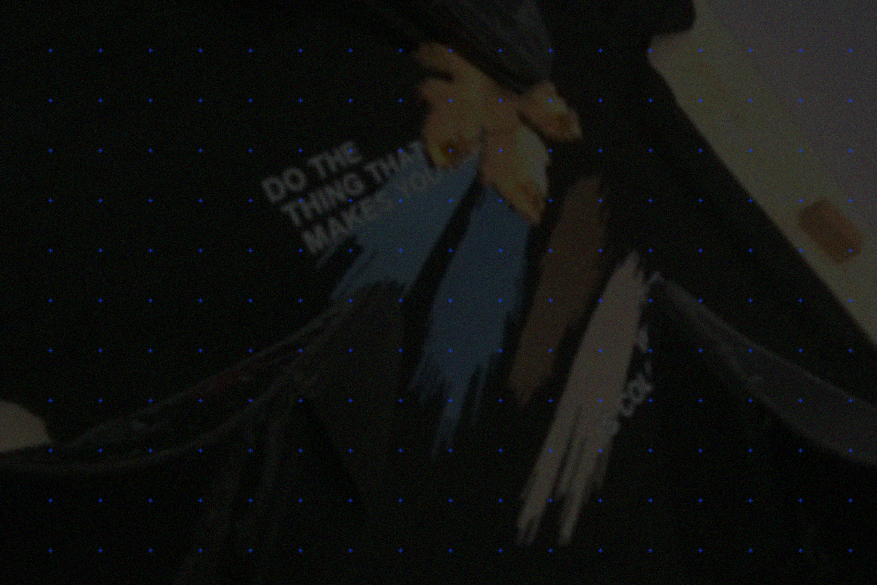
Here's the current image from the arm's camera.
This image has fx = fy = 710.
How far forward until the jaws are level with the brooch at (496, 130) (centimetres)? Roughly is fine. 4 centimeters
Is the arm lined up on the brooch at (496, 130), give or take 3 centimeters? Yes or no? yes
